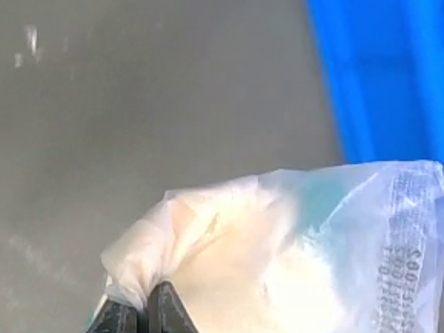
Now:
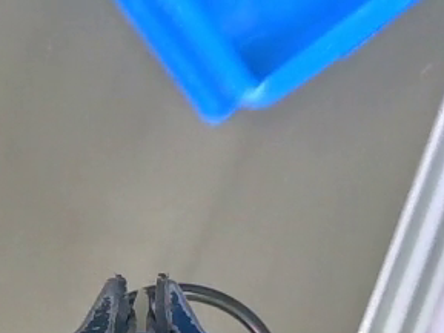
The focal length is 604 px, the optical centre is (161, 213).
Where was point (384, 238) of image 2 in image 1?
out of view
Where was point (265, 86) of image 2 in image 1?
out of view
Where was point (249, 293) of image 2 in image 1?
out of view
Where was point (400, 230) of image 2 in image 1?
out of view
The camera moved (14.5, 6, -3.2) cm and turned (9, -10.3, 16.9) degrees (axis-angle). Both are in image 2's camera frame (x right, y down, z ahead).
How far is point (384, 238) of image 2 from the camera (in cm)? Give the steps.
Same point in image 1: out of view, so can't triangulate
Depth ≈ 36.9 cm
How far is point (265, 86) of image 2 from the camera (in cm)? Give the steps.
Same point in image 1: out of view, so can't triangulate
Depth ≈ 26.8 cm
